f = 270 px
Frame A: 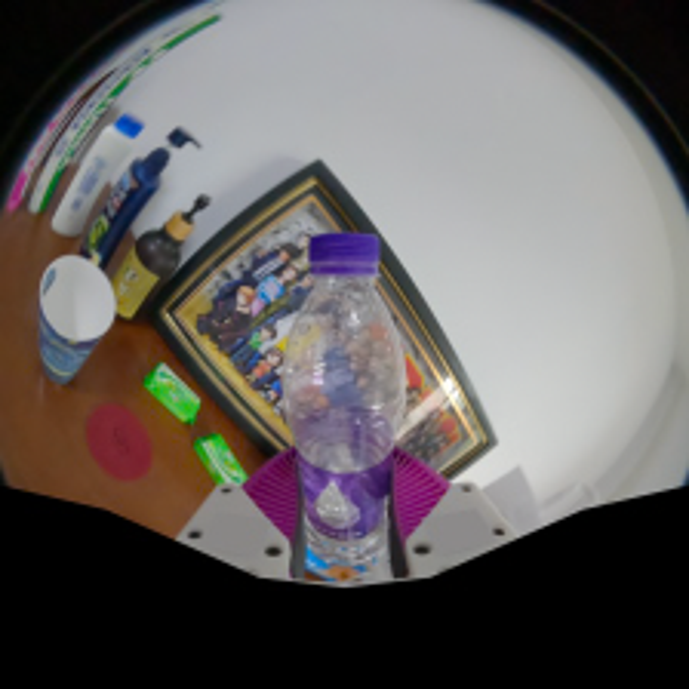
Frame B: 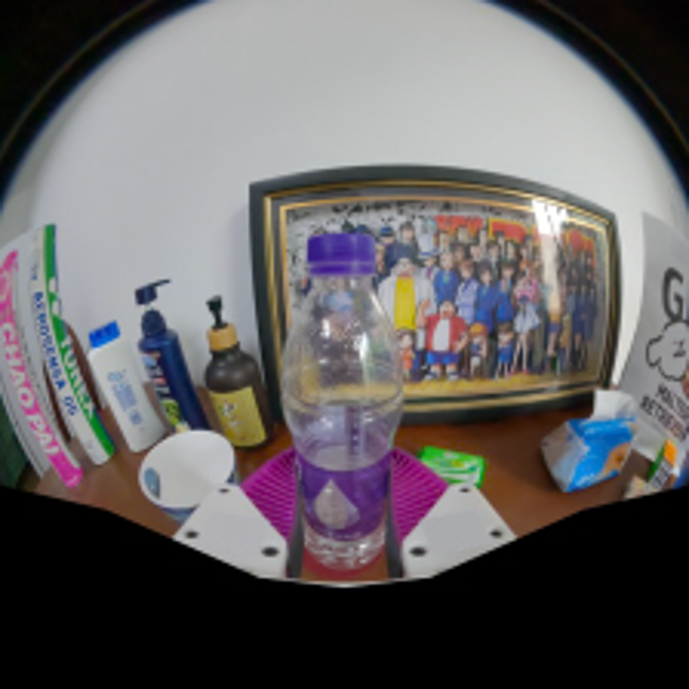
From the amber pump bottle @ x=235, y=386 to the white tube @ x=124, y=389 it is 7.4 in.
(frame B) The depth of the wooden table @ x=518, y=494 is 8.7 in.
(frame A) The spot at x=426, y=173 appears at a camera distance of 14.5 in.
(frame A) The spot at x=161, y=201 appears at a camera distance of 13.8 in.
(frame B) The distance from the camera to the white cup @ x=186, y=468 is 8.0 in.
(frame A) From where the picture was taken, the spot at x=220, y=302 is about 13.7 in away.
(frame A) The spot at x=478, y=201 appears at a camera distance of 15.1 in.
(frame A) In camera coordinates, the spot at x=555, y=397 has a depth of 20.8 in.
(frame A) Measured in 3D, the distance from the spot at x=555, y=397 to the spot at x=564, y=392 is 1.6 in.
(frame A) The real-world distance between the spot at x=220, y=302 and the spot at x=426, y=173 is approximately 15.2 in.
